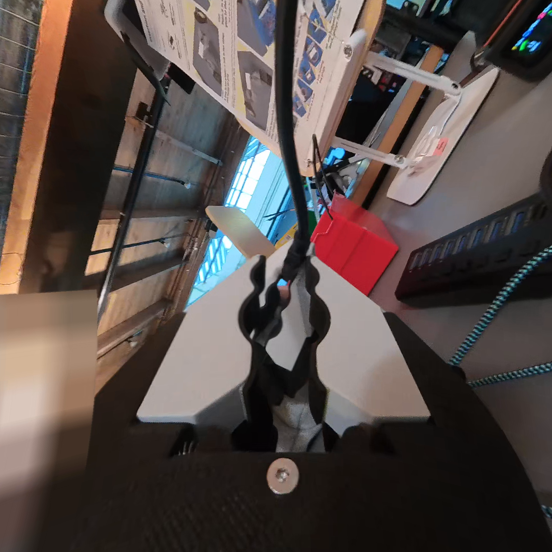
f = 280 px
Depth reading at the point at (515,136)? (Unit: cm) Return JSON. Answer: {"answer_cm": 22.1}
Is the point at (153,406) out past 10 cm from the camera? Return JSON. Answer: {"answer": false}
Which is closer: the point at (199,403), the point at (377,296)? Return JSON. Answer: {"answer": "point at (199,403)"}
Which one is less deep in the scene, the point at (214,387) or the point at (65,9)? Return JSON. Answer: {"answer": "point at (214,387)"}
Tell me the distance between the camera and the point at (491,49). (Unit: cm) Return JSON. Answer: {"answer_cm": 21.7}
